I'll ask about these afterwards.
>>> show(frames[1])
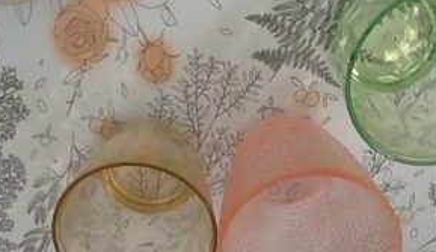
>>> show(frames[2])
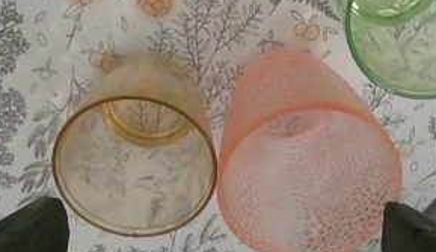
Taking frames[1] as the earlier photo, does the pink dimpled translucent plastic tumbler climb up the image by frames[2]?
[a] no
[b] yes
[b] yes
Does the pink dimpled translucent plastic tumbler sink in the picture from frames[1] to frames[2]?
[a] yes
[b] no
[b] no
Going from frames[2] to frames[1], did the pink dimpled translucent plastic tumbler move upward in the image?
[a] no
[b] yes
[a] no
